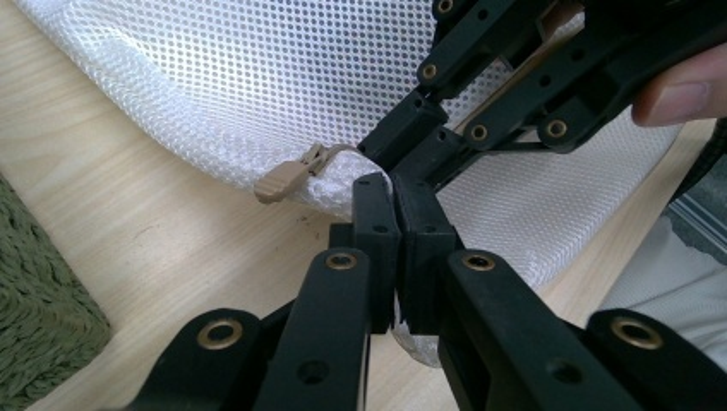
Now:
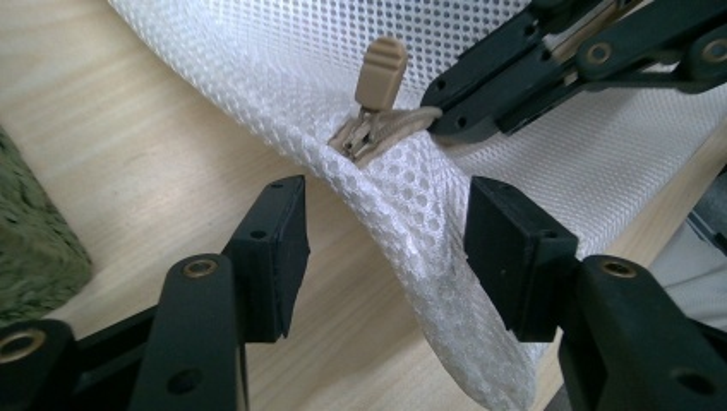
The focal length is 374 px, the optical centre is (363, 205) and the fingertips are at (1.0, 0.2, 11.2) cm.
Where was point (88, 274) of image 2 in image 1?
[107, 336]
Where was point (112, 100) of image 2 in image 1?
[122, 184]
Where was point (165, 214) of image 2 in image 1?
[170, 278]
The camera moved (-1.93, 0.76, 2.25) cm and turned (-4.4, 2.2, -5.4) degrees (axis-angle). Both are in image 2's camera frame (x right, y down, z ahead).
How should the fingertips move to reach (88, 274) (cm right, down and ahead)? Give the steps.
Match in image 1: (107, 336)
Lens distortion: small
Corrected for the turn = (107, 336) rotated by (4.4, -2.2, 5.4) degrees = (81, 283)
Parallax in y = 283 - 274 = 9 px, too small to triangulate
Depth by eye ~ 12.2 cm
Right of the camera = (x - centre x) * depth / focal length = (88 - 363) * 12.2 / 374 = -9.0 cm
Down from the camera = (y - centre y) * depth / focal length = (274 - 205) * 12.2 / 374 = 2.3 cm
Offset = (right, down, depth) - fingertips = (-9.0, 2.3, 12.2) - (1.0, 0.2, 11.2) = (-10.0, 2.1, 1.0) cm
Would closing now pinch that exact spot? no
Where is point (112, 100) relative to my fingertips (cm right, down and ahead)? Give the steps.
Match in image 1: (122, 184)
Lens distortion: small
Corrected for the turn = (122, 184) rotated by (4.4, -2.2, 5.4) degrees = (103, 130)
Parallax in y = 130 - 100 = 30 px
Pixels from centre = 130 - 205 = -75 px
Depth = (focal length * move down - pixels from centre * move ahead) / parallax = (374 * 0.76 - (-75) * 2.25) / 30 = (284.24 - (-168.75)) / 30 = 452.99 / 30 = 15.1 cm
Right of the camera ~ -10.3 cm
Down from the camera ~ -4.3 cm
Offset = (right, down, depth) - fingertips = (-10.3, -4.3, 15.1) - (1.0, 0.2, 11.2) = (-11.3, -4.5, 3.9) cm
Would closing now pinch that exact spot? no
